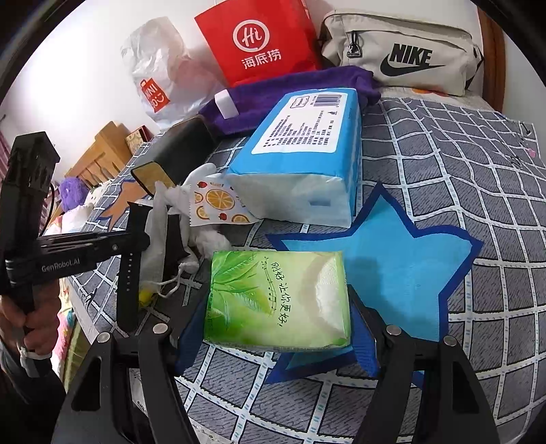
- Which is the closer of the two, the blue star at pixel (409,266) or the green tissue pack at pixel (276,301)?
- the green tissue pack
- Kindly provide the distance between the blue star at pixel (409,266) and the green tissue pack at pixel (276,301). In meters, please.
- 0.090 meters
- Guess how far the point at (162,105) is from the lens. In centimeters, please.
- 41.3 centimeters
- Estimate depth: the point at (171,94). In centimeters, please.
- 38.6 centimeters
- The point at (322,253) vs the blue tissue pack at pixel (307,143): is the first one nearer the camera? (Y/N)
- Y
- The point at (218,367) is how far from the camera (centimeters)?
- 12.0 centimeters
